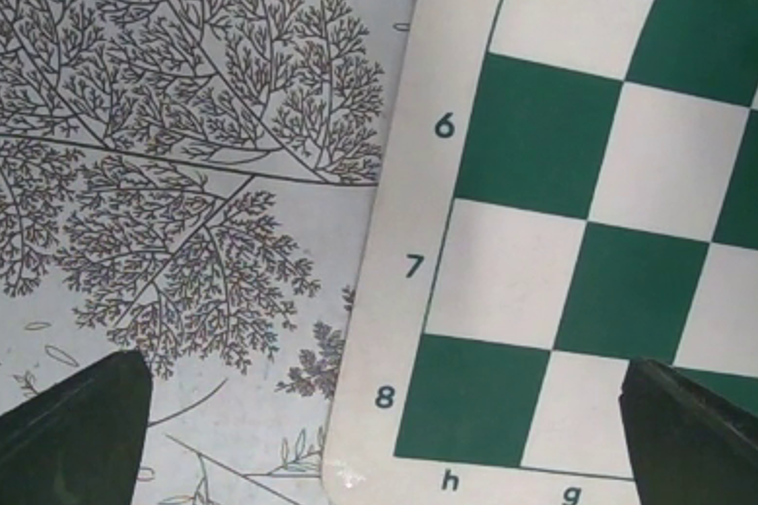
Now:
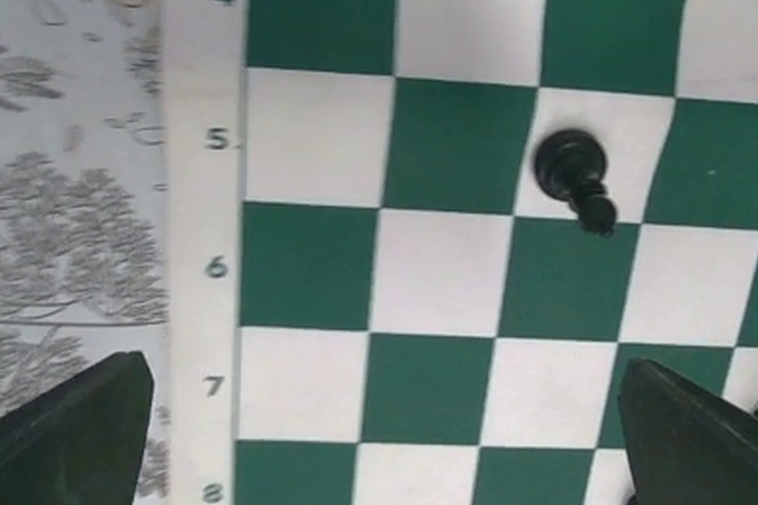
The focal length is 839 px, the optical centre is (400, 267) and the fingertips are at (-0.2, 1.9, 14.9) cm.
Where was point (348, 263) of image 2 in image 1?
[581, 139]
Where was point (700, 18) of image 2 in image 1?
out of view
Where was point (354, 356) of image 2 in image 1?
[566, 247]
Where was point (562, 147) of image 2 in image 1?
out of view
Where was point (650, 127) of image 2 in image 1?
out of view
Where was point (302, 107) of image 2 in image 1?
out of view
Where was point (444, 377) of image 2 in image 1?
[651, 282]
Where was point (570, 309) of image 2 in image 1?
out of view
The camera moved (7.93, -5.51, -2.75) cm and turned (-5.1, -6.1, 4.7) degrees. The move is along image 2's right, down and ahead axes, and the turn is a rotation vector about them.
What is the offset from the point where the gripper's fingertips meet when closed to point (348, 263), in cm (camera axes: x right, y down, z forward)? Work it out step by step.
Match in image 1: (581, 139)
Lens distortion: small
Without the rotation = (581, 139) rotated by (5.1, 6.1, -4.7) degrees = (666, 37)
Disparity in x = 666 - 348 = 318 px
Pixels from centre = 666 - 400 = 266 px
Depth = (focal length * move right - pixels from centre * move ahead) / disparity = (839 * 7.93 - 266 * (-2.75)) / 318 = (6653.27 - (-731.5)) / 318 = 7384.77 / 318 = 23.2 cm
Right of the camera = (x - centre x) * depth / focal length = (348 - 400) * 23.2 / 839 = -1.4 cm
Down from the camera = (y - centre y) * depth / focal length = (263 - 267) * 23.2 / 839 = -0.1 cm
Offset = (right, down, depth) - fingertips = (-1.4, -0.1, 23.2) - (-0.2, 1.9, 14.9) = (-1.2, -2.0, 8.3) cm
Is that point where the fingertips would close? no
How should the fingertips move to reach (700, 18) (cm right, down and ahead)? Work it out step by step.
Match in image 1: out of view, so can't triangulate
Depth by eye ~ 21.6 cm
Right of the camera = (x - centre x) * depth / focal length = (700 - 400) * 21.6 / 839 = 7.7 cm
Down from the camera = (y - centre y) * depth / focal length = (18 - 267) * 21.6 / 839 = -6.4 cm
Offset = (right, down, depth) - fingertips = (7.7, -6.4, 21.6) - (-0.2, 1.9, 14.9) = (7.9, -8.3, 6.7) cm
Is that point where the fingertips would close? no
